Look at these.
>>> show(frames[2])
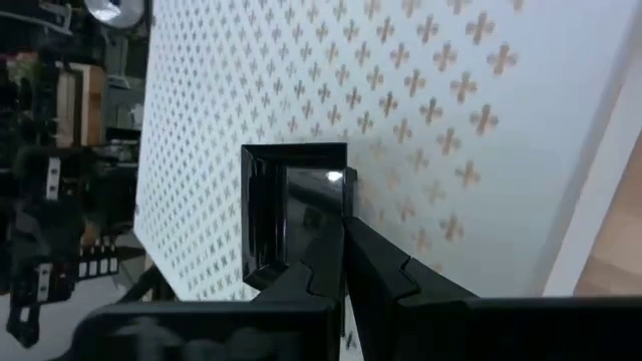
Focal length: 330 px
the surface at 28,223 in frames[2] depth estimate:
354 millimeters
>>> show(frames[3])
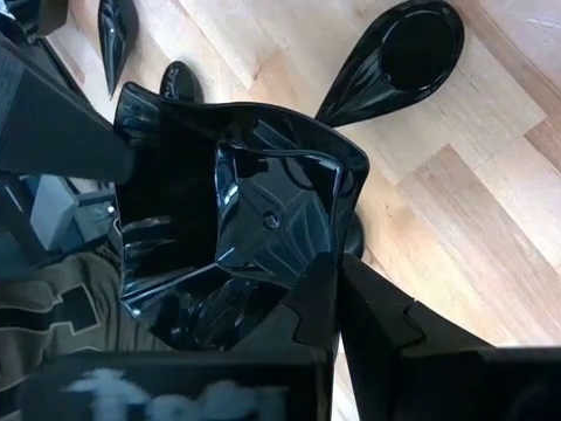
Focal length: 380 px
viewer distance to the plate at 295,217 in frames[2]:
139 millimeters
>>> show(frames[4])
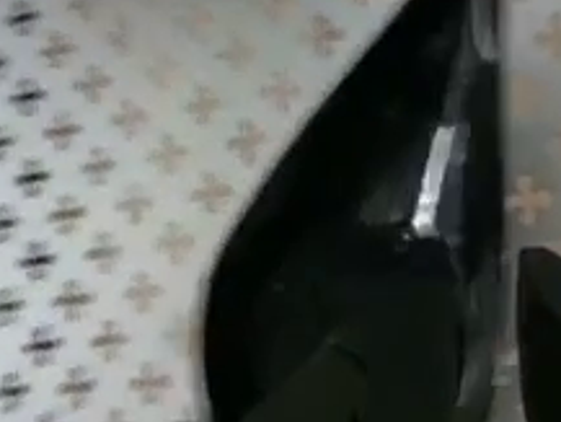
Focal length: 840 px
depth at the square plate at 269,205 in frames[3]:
125 millimeters
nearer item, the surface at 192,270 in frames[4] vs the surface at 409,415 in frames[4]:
the surface at 409,415 in frames[4]
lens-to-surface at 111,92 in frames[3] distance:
362 millimeters
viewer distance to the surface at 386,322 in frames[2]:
67 millimeters
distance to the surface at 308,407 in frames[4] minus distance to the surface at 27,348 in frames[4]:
-107 millimeters
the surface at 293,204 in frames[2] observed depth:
140 millimeters
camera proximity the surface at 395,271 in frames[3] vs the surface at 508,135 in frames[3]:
the surface at 508,135 in frames[3]
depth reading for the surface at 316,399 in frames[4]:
67 millimeters
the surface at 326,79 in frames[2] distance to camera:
131 millimeters
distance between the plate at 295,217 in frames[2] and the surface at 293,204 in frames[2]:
6 millimeters
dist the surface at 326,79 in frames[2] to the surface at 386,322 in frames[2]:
94 millimeters
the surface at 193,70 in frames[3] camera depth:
313 millimeters
